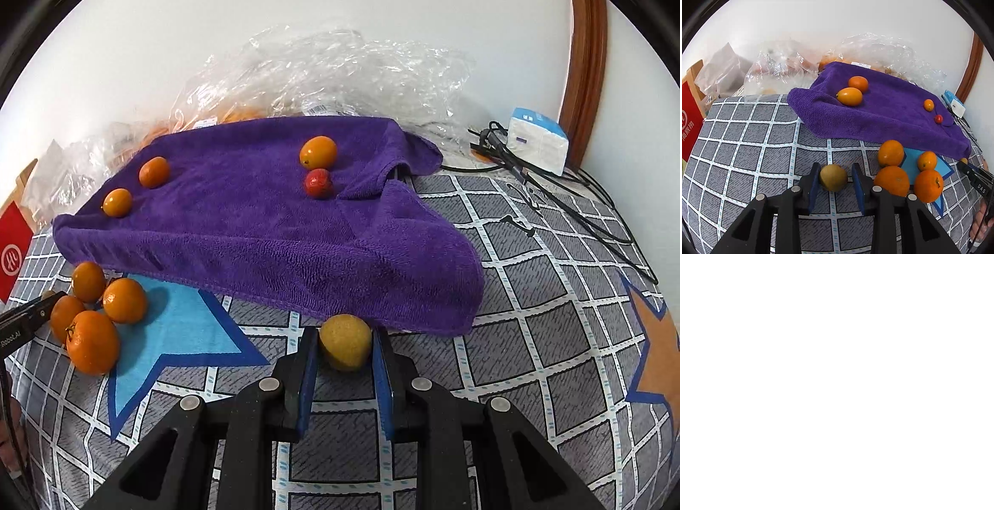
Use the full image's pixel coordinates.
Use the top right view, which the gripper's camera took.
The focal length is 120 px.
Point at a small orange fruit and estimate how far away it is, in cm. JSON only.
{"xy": [929, 105], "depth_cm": 23.3}
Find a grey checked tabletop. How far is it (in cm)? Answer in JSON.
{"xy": [740, 148], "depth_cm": 12.1}
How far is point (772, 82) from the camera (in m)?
0.20
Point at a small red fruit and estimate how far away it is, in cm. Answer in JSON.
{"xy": [938, 118], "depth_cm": 20.7}
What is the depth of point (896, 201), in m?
0.06
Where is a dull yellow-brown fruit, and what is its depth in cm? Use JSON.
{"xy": [833, 177], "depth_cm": 9.7}
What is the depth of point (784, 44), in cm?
22.4
